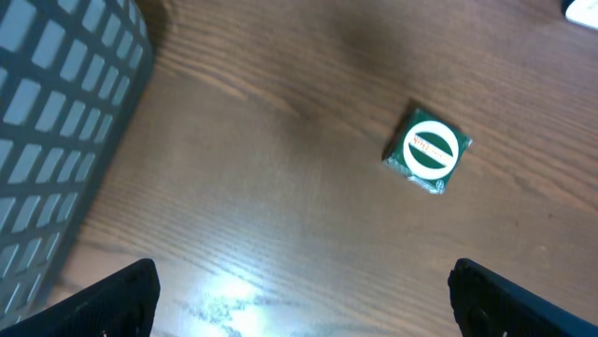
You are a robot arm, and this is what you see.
Query: If this photo were printed as a transparency, would the grey plastic basket located at <76, 50> appear on the right or left when viewed face-up?
Result: left
Query: In a selfie-style mirrored version of this photo, is the grey plastic basket located at <76, 50> on the left side?
Result: no
